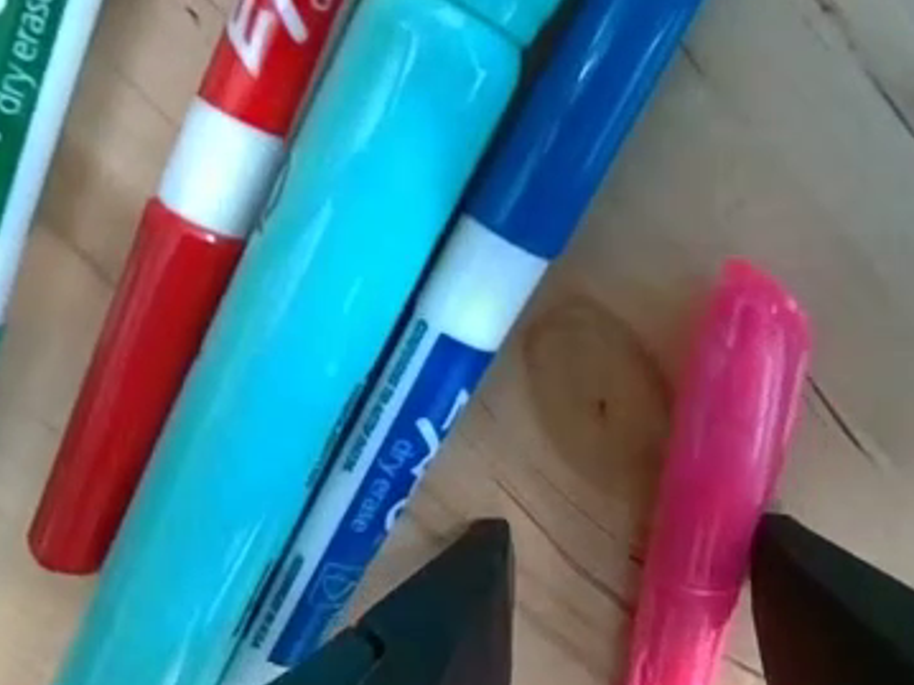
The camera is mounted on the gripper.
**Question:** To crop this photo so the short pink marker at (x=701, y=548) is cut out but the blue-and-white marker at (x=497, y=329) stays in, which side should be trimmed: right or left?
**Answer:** right

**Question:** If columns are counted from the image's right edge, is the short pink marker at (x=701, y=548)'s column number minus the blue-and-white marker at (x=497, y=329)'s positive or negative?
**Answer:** negative

